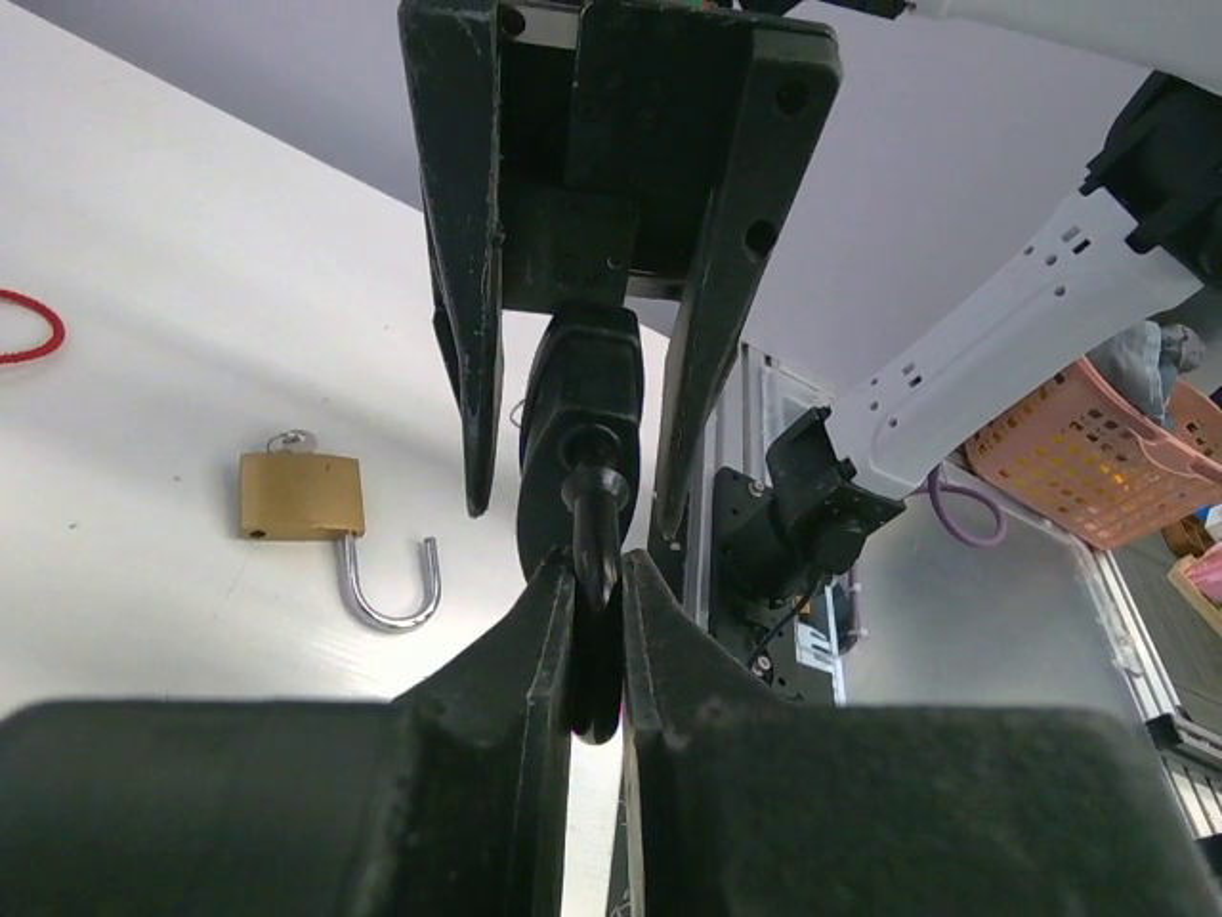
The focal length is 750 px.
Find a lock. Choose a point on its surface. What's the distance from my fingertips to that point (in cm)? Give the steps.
Where the fingertips would meet: at (596, 560), depth ≈ 14.9 cm
Lock: at (298, 491), depth ≈ 42.3 cm
Forward = object depth − fingertip depth = 42.3 − 14.9 = 27.4 cm
Right of the fingertips ≈ -17.7 cm
Down from the fingertips ≈ -0.5 cm
Distance = √(forward² + right² + down²) = √(27.4² + (-17.7)² + (-0.5)²) = 32.6 cm
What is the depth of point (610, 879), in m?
0.39
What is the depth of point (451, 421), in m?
0.54
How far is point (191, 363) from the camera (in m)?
0.46
